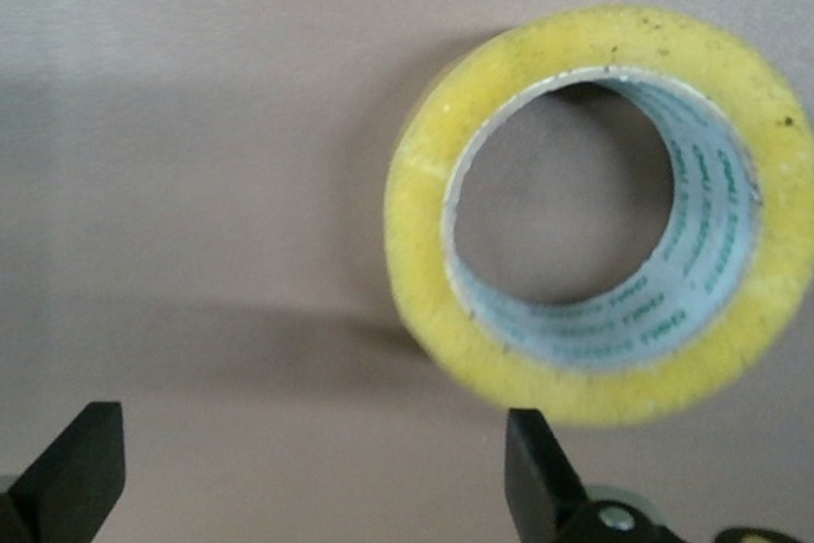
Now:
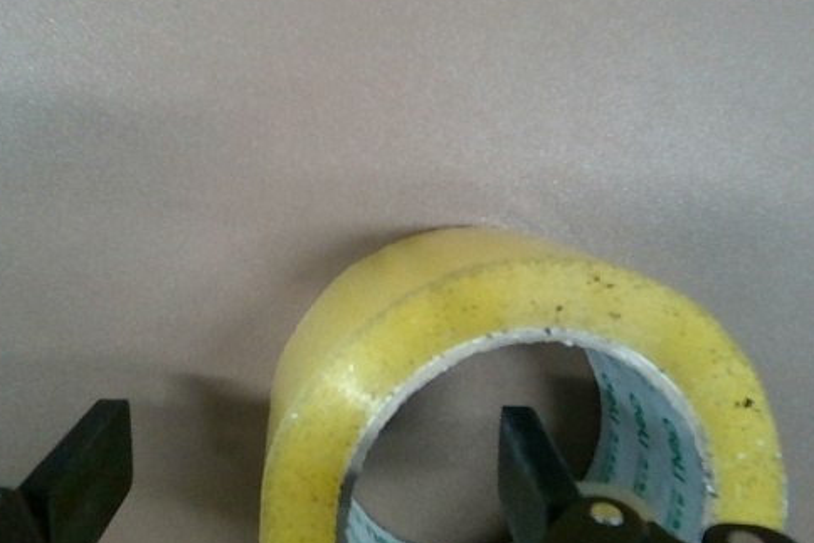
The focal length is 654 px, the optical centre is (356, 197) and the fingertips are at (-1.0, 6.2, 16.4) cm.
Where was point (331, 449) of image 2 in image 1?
[435, 174]
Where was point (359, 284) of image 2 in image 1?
[452, 63]
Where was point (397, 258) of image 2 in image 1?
[482, 43]
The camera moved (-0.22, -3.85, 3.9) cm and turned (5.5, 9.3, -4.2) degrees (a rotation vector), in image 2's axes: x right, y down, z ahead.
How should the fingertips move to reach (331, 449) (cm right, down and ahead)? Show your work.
In image 1: (435, 174)
Lens distortion: small
With the camera's turn undone = (435, 174) rotated by (-5.5, -9.3, 4.2) degrees = (328, 239)
Shift in y = 239 - 449 = -210 px
Pixels from centre = 239 - 197 = 42 px
Depth = (focal length * move down - pixels from centre * move ahead) / shift = (654 * (-3.85) - 42 * 3.9) / (-210) = (-2517.9 - 163.8) / (-210) = -2681.7 / (-210) = 12.8 cm
Right of the camera = (x - centre x) * depth / focal length = (331 - 356) * 12.8 / 654 = -0.5 cm
Down from the camera = (y - centre y) * depth / focal length = (449 - 197) * 12.8 / 654 = 4.9 cm
From the fingertips = (right, down, depth) - fingertips = (-0.5, 4.9, 12.8) - (-1.0, 6.2, 16.4) = (0.5, -1.3, -3.6) cm
Is that point where the fingertips would close? maybe
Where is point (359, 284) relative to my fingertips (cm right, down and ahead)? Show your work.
In image 1: (452, 63)
Lens distortion: small
With the camera's turn undone = (452, 63) rotated by (-5.5, -9.3, 4.2) degrees = (352, 132)
Shift in y = 132 - 284 = -152 px
Pixels from centre = 132 - 197 = -65 px
Depth = (focal length * move down - pixels from centre * move ahead) / shift = (654 * (-3.85) - (-65) * 3.9) / (-152) = (-2517.9 - (-253.5)) / (-152) = -2264.4 / (-152) = 14.9 cm
Right of the camera = (x - centre x) * depth / focal length = (359 - 356) * 14.9 / 654 = 0.1 cm
Down from the camera = (y - centre y) * depth / focal length = (284 - 197) * 14.9 / 654 = 2.0 cm
From the fingertips = (right, down, depth) - fingertips = (0.1, 2.0, 14.9) - (-1.0, 6.2, 16.4) = (1.1, -4.2, -1.5) cm
Is that point where the fingertips would close? no
